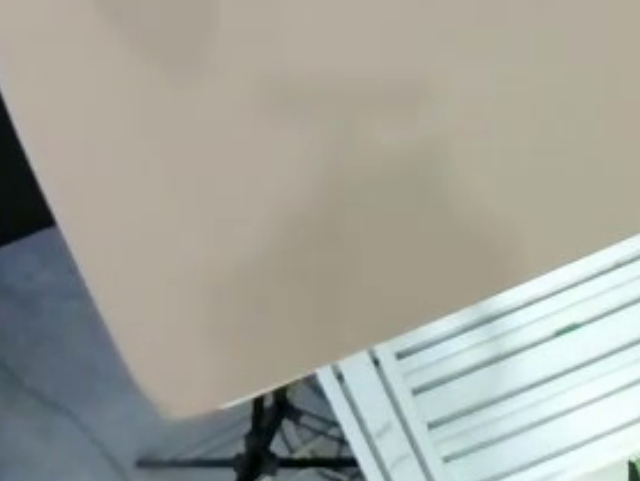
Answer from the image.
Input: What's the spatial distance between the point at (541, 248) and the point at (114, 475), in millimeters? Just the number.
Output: 1245
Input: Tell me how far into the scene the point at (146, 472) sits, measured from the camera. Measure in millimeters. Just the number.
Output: 1493
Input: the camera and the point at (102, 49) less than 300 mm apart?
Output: no
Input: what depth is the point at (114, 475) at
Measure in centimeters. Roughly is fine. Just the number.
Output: 150
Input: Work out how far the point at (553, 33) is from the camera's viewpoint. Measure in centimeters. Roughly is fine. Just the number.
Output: 43
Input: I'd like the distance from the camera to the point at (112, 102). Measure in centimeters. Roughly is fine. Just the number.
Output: 46
